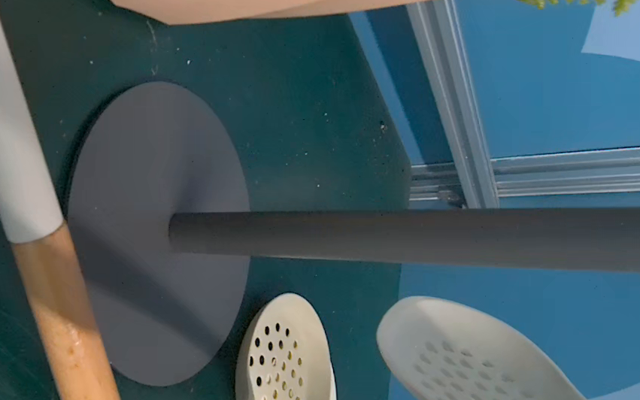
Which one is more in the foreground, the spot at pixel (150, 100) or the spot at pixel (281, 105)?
The spot at pixel (150, 100).
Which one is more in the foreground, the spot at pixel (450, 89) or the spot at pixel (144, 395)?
The spot at pixel (144, 395).
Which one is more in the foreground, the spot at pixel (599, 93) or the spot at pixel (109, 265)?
The spot at pixel (109, 265).
